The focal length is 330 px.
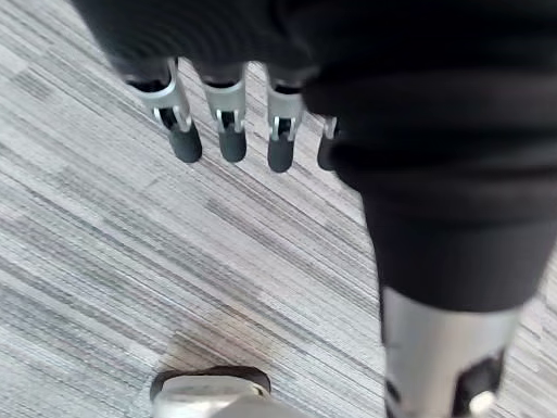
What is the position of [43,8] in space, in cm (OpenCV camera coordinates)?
(-44.5, -38.0, 64.1)

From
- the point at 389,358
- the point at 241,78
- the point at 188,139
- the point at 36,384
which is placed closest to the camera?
the point at 389,358

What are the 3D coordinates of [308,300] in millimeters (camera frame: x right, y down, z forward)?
(59, 179, 631)

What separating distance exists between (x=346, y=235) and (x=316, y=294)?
0.148 meters

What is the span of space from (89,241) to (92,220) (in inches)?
1.41

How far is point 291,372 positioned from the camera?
58.5cm

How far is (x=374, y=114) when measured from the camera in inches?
2.01

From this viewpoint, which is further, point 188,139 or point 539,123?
point 188,139

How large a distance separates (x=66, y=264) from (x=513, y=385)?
85.7 cm

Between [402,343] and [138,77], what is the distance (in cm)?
10.9

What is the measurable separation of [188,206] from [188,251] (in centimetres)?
8.5

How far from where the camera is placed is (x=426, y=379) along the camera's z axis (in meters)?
0.065

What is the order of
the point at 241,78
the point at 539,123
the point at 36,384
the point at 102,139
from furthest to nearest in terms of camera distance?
the point at 102,139 → the point at 36,384 → the point at 241,78 → the point at 539,123

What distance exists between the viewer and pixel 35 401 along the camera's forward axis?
1.517ft

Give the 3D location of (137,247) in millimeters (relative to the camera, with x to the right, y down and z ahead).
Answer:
(-247, 67, 570)

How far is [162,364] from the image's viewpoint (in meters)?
0.529

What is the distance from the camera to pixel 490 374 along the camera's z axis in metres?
0.063

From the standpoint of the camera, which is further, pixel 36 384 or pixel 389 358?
pixel 36 384

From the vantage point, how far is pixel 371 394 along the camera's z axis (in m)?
0.622

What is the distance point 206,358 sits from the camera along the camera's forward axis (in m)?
0.548

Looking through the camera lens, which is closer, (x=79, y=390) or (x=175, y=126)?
(x=175, y=126)

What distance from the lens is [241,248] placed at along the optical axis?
622mm

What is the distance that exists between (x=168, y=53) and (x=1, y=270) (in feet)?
1.955
